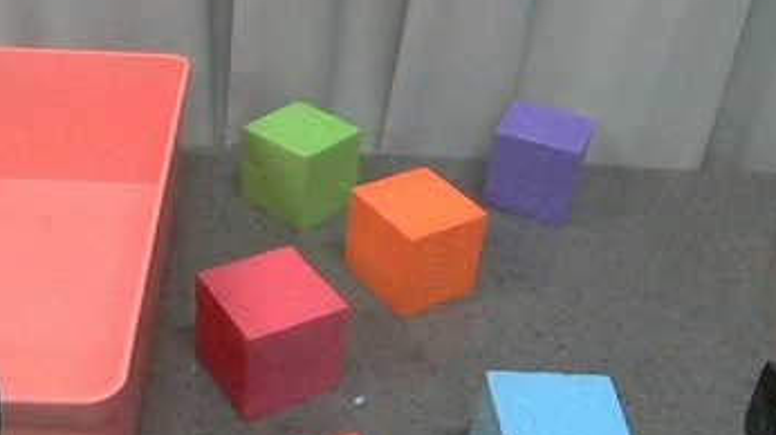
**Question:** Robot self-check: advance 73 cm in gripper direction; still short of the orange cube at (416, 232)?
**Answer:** No.

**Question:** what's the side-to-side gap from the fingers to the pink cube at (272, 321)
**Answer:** 1.5 cm left.

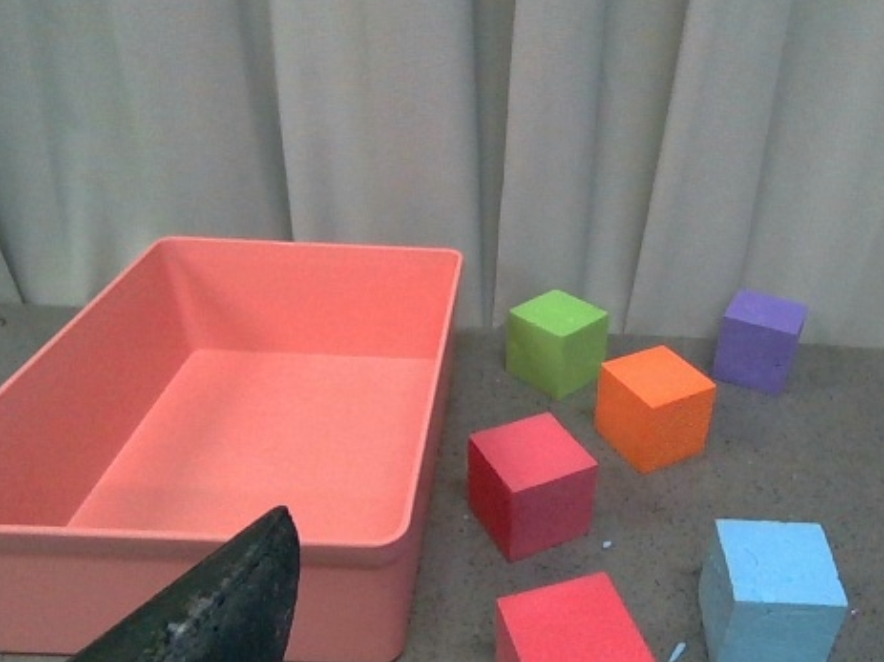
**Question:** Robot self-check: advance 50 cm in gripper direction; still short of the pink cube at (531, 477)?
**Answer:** No.

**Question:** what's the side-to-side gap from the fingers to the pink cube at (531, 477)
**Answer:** 1.5 cm left.

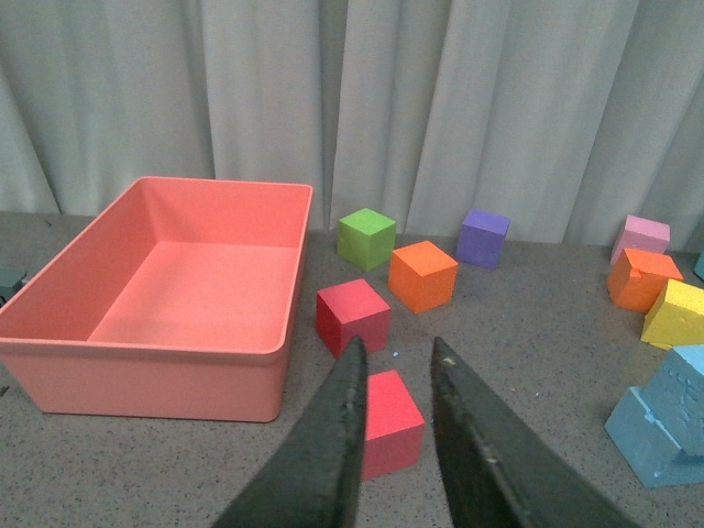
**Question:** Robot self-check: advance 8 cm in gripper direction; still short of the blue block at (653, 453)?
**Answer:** Yes.

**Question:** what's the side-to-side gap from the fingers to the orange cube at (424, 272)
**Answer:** 7.9 cm right.

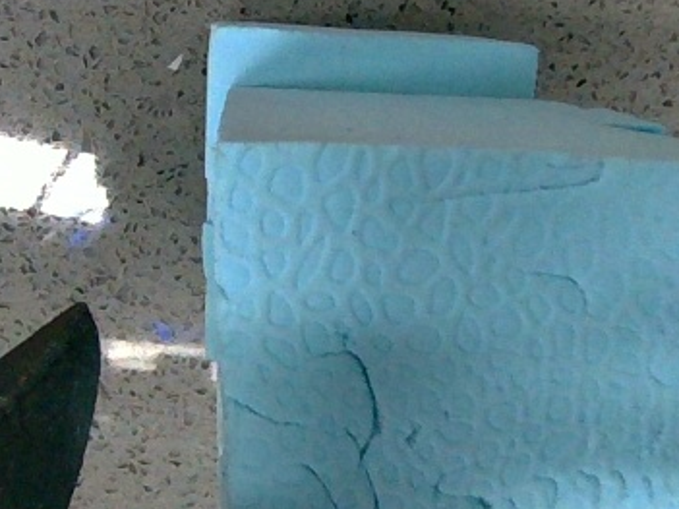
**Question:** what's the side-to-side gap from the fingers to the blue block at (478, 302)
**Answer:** 0.3 cm right.

